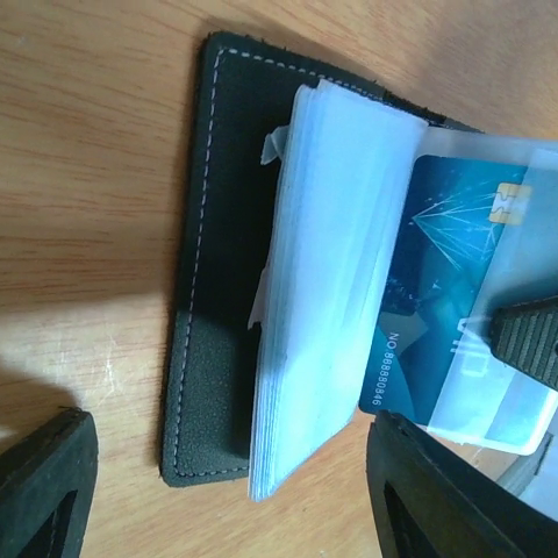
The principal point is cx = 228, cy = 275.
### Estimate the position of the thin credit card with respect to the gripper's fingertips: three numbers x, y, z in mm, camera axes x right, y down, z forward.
(74, -45, 32)

